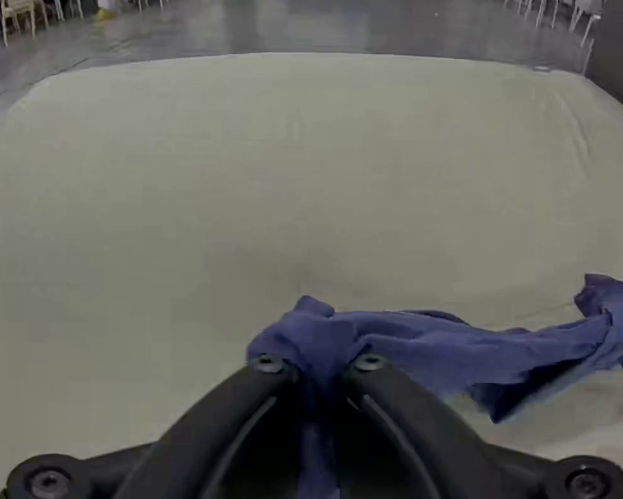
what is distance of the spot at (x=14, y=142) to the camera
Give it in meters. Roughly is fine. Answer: 0.65 meters
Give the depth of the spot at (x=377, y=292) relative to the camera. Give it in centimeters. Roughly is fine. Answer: 44 centimeters
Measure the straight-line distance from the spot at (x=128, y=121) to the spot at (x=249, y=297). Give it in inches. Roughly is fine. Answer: 21 inches
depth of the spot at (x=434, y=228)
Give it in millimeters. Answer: 510 millimeters
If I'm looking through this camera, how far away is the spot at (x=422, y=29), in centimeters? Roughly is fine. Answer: 286 centimeters
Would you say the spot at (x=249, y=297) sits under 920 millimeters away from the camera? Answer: yes
